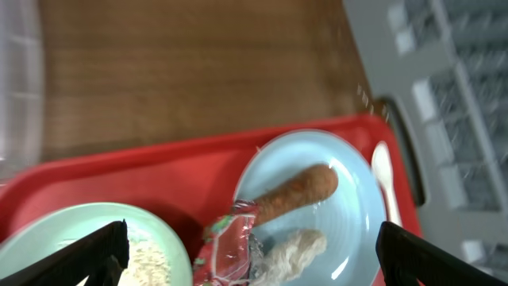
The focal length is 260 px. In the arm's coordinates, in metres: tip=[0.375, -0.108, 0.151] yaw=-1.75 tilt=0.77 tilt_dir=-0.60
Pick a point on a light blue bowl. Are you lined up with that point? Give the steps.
Light blue bowl: pixel (348, 217)
Where the gripper would land if it went straight down: (190, 216)
Gap right in the image ≈ 0.178 m
Gap up in the image ≈ -0.001 m
Image right, in the arm's axes = (cos(yaw), sin(yaw)) = (cos(-1.75), sin(-1.75)) = (-0.178, -0.984)
Image up, in the arm's axes = (-sin(yaw), cos(yaw)) = (0.984, -0.178)
Move = gap right × image right + gap up × image up = 0.178 × (-0.178, -0.984) + (-0.001) × (0.984, -0.178) = (-0.033, -0.175) m
New position = tip + move = (0.375, -0.108) + (-0.033, -0.175) = (0.342, -0.283) m
Length of the move = √((-0.033)² + (-0.175)²) = 0.178 m
Lined up (within 0.02 m)? 0.178 ≥ 0.02, so no
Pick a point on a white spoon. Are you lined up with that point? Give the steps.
White spoon: pixel (382, 162)
Where the gripper would land if it went straight down: (190, 216)
Gap right in the image ≈ 0.229 m
Gap up in the image ≈ 0.065 m
Image right, in the arm's axes = (cos(yaw), sin(yaw)) = (cos(-1.75), sin(-1.75)) = (-0.178, -0.984)
Image up, in the arm's axes = (-sin(yaw), cos(yaw)) = (0.984, -0.178)
Move = gap right × image right + gap up × image up = 0.229 × (-0.178, -0.984) + 0.065 × (0.984, -0.178) = (0.023, -0.237) m
New position = tip + move = (0.375, -0.108) + (0.023, -0.237) = (0.398, -0.345) m
Length of the move = √(0.023² + (-0.237)²) = 0.238 m
Lined up (within 0.02 m)? 0.238 ≥ 0.02, so no
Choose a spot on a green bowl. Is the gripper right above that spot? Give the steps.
Green bowl: pixel (71, 222)
Where the gripper would land if it went straight down: (190, 216)
Gap right in the image ≈ -0.087 m
Gap up in the image ≈ -0.004 m
Image right, in the arm's axes = (cos(yaw), sin(yaw)) = (cos(-1.75), sin(-1.75)) = (-0.178, -0.984)
Image up, in the arm's axes = (-sin(yaw), cos(yaw)) = (0.984, -0.178)
Move = gap right × image right + gap up × image up = -0.087 × (-0.178, -0.984) + (-0.004) × (0.984, -0.178) = (0.012, 0.086) m
New position = tip + move = (0.375, -0.108) + (0.012, 0.086) = (0.387, -0.022) m
Length of the move = √(0.012² + 0.086²) = 0.087 m
Lined up (within 0.02 m)? 0.087 ≥ 0.02, so no
